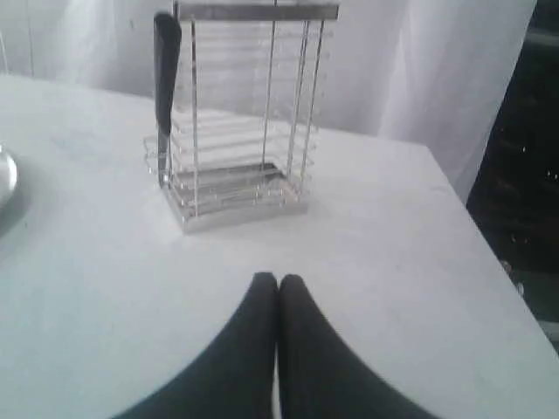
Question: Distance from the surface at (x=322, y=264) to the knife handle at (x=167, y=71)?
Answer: Measured in 3D, the distance from the knife handle at (x=167, y=71) to the surface at (x=322, y=264) is 23.9 centimeters.

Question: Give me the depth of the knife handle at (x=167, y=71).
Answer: The range from the camera to the knife handle at (x=167, y=71) is 39.0 centimeters.

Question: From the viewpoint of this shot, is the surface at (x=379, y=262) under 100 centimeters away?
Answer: yes

